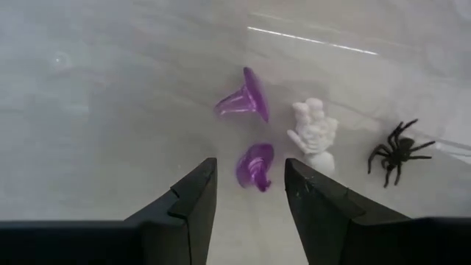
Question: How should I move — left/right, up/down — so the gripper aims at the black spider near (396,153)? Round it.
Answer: Move the gripper 3 inches to the right and 0 inches up.

